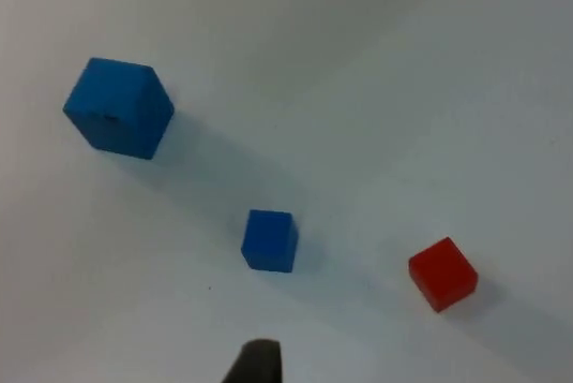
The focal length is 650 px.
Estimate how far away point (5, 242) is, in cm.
45.2
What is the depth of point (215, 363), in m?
0.39
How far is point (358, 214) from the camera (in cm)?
43.0
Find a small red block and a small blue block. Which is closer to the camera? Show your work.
Small red block: at (446, 278), depth ≈ 37.3 cm
Small blue block: at (120, 106), depth ≈ 43.5 cm
Comparison: 37.3 < 43.5
Answer: small red block
